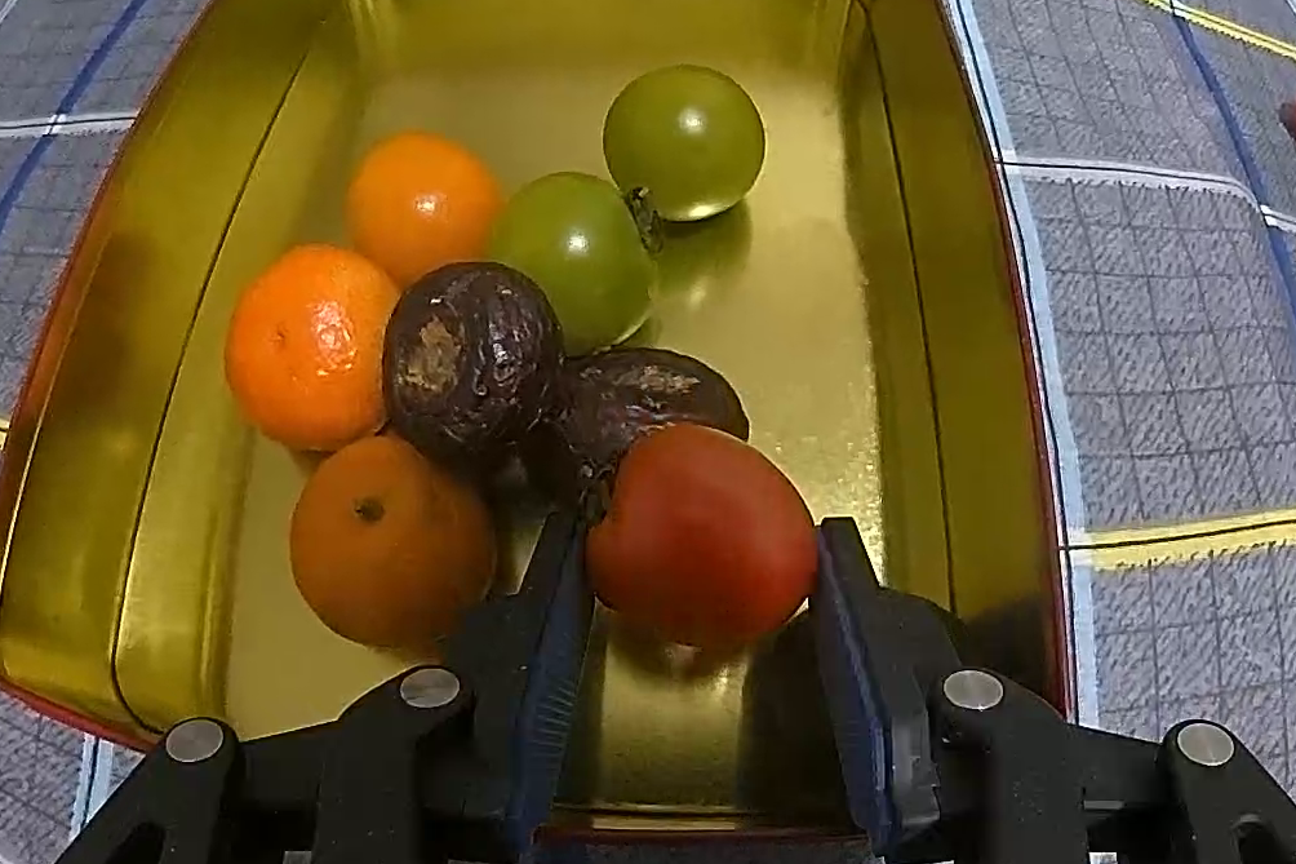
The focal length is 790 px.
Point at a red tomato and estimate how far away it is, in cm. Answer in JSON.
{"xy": [704, 543], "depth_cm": 9.8}
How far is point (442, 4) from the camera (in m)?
0.226
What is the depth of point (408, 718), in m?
0.068
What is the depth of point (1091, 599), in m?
0.148
